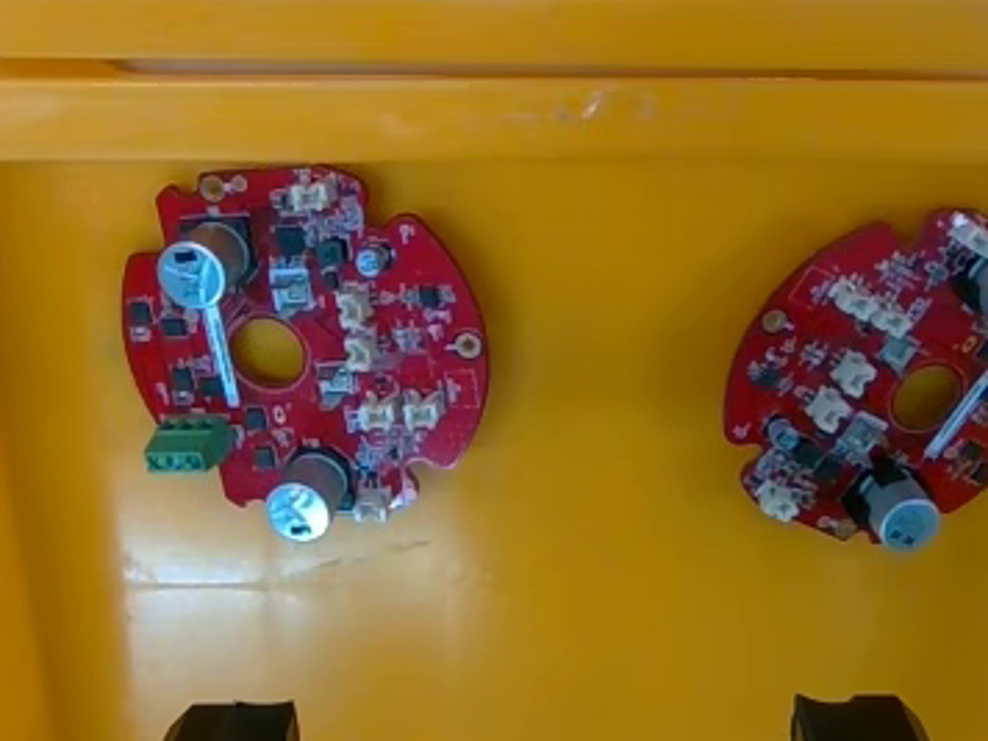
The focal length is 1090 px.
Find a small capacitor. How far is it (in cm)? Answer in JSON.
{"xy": [892, 503], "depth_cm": 26.7}
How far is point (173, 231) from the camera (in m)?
0.256
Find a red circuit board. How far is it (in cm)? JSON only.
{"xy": [892, 306], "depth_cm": 25.7}
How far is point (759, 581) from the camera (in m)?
0.300
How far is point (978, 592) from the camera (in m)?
0.305
